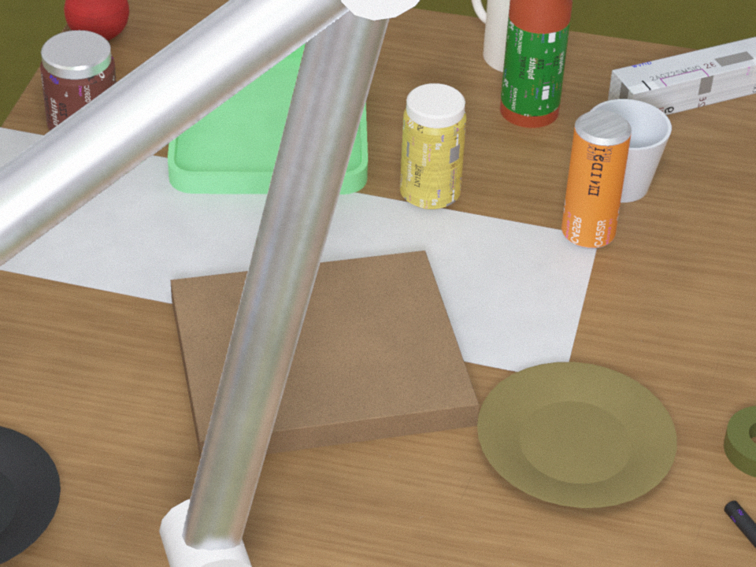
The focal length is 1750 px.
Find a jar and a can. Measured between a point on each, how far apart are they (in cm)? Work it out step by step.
Jar: pixel (432, 146), depth ≈ 168.4 cm
Can: pixel (595, 179), depth ≈ 164.3 cm
Offset across the image ≈ 15.5 cm
Depth offset = 168.4 − 164.3 = 4.1 cm
Distance = √(offset across the image² + depth offset²) = √(15.5² + 4.1²) = 16.0 cm
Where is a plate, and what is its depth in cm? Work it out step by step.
Location: (576, 435)
Edge pixels: (478, 435), (676, 435)
Apparent size = 676 − 478 = 198 px
True size ≈ 17.0 cm
Depth = focal length × true size ÷ apparent size = 1750 × 17.0 ÷ 198 = 150.3 cm
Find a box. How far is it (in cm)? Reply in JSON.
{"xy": [344, 356], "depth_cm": 154.5}
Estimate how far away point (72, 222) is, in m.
1.713
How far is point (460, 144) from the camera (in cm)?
169.8
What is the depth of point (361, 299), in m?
1.600
